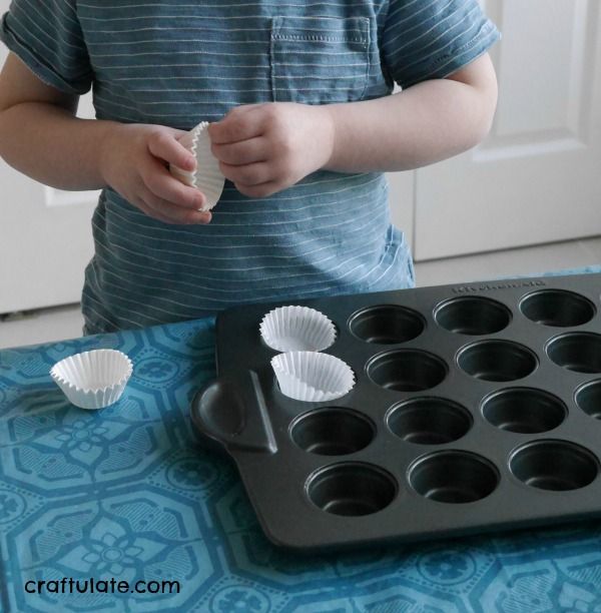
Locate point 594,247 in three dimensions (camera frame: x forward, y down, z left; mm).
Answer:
(1852, -106, -533)

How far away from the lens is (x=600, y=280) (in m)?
0.67

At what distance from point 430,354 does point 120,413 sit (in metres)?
0.18

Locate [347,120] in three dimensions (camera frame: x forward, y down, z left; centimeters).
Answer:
(68, -12, -3)

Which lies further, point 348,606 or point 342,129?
point 342,129

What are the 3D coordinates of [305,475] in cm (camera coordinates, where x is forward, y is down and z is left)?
(50, 8, 0)

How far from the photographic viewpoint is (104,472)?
53 centimetres

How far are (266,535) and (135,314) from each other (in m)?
0.37

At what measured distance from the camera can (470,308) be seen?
2.17 ft

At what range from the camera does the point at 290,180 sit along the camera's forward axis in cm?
64

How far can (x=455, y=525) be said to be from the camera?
18.2 inches

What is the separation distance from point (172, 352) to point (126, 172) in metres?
0.12

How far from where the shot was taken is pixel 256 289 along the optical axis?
2.50 feet

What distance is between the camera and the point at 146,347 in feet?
2.12

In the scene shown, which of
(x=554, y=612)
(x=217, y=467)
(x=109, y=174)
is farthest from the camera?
(x=109, y=174)

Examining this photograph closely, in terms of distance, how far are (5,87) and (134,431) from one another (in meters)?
0.35

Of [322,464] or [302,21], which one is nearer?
[322,464]

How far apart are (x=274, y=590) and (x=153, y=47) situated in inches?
16.3

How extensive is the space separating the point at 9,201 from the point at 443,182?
72cm

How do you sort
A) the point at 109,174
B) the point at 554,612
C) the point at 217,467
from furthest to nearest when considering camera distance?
the point at 109,174
the point at 217,467
the point at 554,612

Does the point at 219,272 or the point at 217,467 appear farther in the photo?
the point at 219,272

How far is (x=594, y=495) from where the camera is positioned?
0.48m

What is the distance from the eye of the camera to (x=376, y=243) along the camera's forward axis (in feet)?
2.68
